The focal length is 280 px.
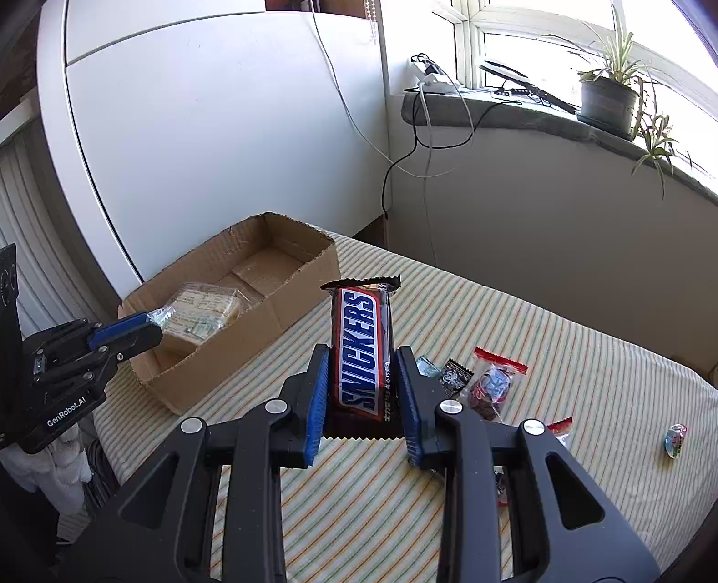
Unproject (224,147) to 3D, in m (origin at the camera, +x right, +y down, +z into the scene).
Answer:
(-0.196, -0.207, 0.333)

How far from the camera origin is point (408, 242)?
2.445 ft

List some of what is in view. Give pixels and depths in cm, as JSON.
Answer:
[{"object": "striped bench", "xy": [558, 348], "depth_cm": 23.8}, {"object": "Snickers", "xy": [361, 352], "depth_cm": 10.9}]

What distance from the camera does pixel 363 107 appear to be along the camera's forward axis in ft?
1.69

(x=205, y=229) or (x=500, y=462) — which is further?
(x=205, y=229)

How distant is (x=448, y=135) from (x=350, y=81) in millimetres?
239

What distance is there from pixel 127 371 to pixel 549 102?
3.822 ft

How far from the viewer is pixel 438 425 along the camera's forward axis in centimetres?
7.4

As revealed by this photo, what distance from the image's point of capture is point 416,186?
63.1 centimetres

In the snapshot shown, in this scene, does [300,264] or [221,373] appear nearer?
[221,373]

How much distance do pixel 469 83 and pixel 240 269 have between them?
1.23 m

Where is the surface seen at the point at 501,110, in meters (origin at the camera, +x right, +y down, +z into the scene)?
(0.284, -0.357, 0.420)

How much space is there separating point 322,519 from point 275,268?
12.30 inches

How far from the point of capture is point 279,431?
0.07m

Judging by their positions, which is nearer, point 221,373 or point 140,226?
point 221,373

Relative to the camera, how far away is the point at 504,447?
0.208 feet

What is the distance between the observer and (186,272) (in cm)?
33.3

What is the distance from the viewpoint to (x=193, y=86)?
0.813 ft
